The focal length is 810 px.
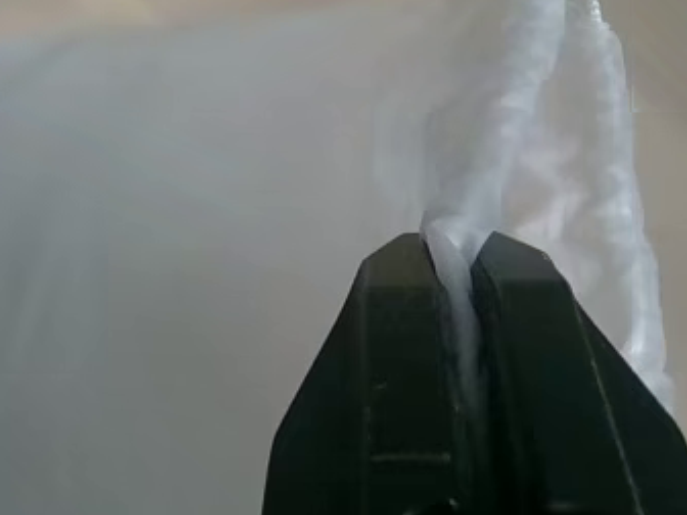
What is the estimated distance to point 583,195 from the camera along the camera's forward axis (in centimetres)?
11.6

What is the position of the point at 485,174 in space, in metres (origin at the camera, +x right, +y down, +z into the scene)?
(0.018, -0.011, 0.103)

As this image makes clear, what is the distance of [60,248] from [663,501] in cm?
16.0

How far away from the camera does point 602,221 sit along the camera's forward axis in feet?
0.374

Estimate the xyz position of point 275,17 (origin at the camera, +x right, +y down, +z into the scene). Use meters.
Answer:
(-0.021, -0.076, 0.253)

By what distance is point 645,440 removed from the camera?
0.063 meters

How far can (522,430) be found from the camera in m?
0.062

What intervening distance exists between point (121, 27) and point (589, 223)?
175 millimetres

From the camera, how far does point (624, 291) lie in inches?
4.28

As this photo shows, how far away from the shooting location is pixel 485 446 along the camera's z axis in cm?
6.8

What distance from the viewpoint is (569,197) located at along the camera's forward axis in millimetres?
116

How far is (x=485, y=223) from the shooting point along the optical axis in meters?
0.095

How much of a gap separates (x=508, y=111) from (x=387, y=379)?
6.1 centimetres

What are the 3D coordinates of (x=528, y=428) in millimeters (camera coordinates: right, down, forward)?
(14, 13, 62)

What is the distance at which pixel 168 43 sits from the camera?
0.240 m
